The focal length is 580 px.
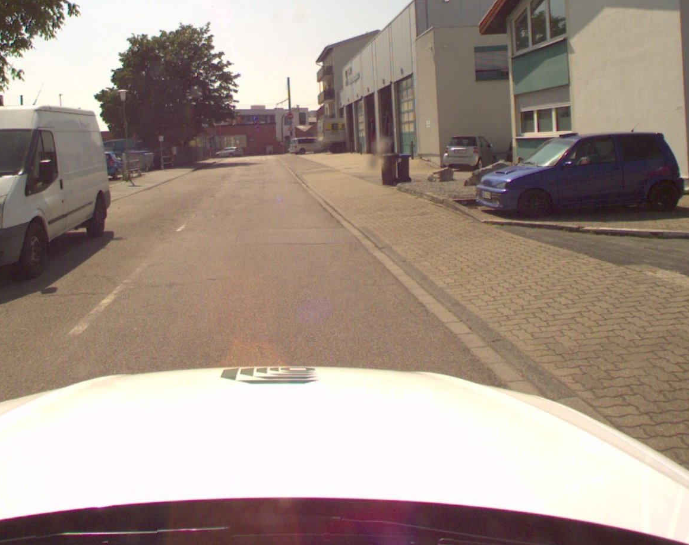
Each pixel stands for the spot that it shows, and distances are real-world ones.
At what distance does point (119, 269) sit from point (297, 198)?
897 centimetres

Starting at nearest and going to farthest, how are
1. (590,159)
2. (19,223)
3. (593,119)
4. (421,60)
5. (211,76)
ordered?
(19,223)
(590,159)
(593,119)
(421,60)
(211,76)

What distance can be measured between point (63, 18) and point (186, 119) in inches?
1427

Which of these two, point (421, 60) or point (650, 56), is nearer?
point (650, 56)

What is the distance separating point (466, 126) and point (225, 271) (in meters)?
23.6

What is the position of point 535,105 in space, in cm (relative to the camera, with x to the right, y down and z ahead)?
(599, -527, 1873)

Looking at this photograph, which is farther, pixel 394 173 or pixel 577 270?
pixel 394 173

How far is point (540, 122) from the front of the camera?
18742 mm

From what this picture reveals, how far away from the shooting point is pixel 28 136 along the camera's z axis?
779 cm

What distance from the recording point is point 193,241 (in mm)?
9313

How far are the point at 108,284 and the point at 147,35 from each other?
45.1 metres

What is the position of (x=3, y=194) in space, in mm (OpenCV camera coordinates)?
(-4043, -849, 6316)

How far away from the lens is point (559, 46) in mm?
16533

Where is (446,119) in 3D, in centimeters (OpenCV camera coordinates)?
(487, -731, 2808)

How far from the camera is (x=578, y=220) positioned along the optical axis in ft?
31.7

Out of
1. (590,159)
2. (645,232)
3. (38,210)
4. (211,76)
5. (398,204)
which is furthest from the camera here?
(211,76)

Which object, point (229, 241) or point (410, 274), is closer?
point (410, 274)

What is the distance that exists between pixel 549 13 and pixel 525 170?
11.9 meters

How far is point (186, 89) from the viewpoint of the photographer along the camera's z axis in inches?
1848

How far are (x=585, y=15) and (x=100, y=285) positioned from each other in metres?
14.2

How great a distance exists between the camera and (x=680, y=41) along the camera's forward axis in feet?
39.9

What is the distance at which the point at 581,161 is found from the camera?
1033 centimetres

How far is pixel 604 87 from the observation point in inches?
587
